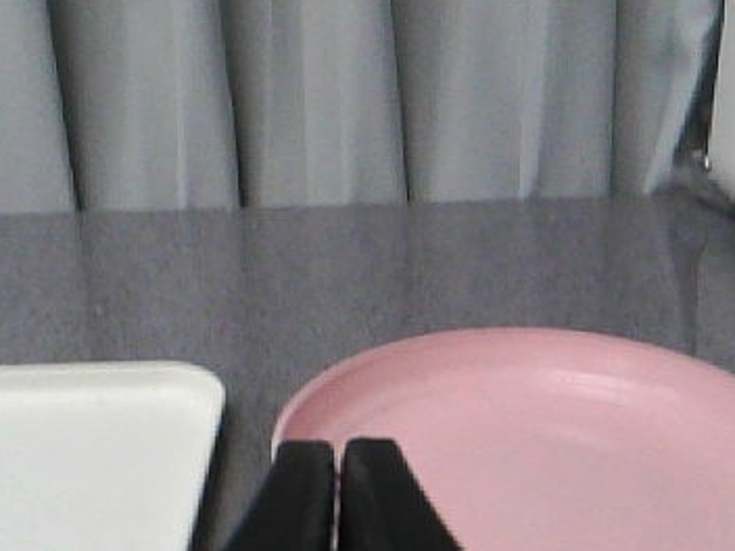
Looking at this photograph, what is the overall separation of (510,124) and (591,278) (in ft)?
0.67

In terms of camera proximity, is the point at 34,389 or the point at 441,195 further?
the point at 441,195

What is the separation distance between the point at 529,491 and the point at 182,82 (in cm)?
47.4

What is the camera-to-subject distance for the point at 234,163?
796 mm

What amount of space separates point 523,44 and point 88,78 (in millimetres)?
327

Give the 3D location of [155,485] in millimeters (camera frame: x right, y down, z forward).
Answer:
(-84, 84, 412)

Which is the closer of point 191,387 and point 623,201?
point 191,387

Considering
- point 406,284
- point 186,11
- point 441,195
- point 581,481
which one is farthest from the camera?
point 441,195

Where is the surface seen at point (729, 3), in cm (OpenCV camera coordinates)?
(23.9, -18.0, 69.1)

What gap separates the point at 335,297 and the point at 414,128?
0.23m

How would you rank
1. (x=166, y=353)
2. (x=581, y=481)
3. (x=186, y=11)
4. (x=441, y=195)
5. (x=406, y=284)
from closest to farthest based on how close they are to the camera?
1. (x=581, y=481)
2. (x=166, y=353)
3. (x=406, y=284)
4. (x=186, y=11)
5. (x=441, y=195)

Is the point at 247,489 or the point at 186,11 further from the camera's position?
the point at 186,11

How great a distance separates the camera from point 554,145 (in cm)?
79.0

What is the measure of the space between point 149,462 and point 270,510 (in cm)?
34.6

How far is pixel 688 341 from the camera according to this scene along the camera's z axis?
1.780ft

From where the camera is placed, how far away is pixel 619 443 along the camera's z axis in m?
0.43

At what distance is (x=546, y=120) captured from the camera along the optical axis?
0.78 m

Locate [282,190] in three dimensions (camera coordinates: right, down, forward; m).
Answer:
(-0.066, -0.066, 0.810)

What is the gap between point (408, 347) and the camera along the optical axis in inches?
18.52

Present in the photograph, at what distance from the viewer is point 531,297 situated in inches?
23.84

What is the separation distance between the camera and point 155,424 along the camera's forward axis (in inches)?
18.00

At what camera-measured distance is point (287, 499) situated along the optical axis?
0.10 metres

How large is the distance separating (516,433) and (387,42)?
40.0cm
